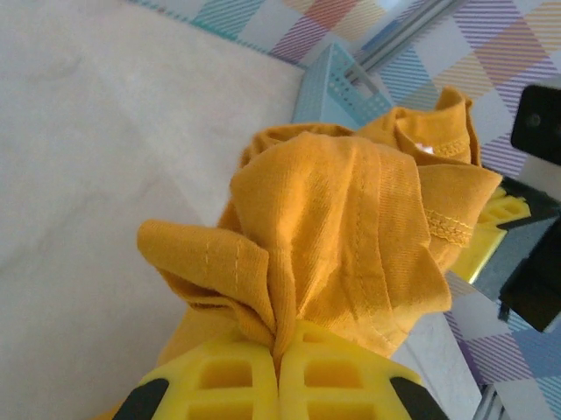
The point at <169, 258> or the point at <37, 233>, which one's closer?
The point at <169, 258>.

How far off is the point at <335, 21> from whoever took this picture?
The point at <335, 21> sits about 25.4 inches away.

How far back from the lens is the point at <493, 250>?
About 6.9 inches from the camera.

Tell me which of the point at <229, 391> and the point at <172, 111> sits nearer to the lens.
The point at <229, 391> is in front.

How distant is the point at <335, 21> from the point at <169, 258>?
Best guess: 27.2 inches.

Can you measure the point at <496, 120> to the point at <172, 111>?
Around 23.8 inches, point to point.

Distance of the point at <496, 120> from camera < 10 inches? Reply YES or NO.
NO

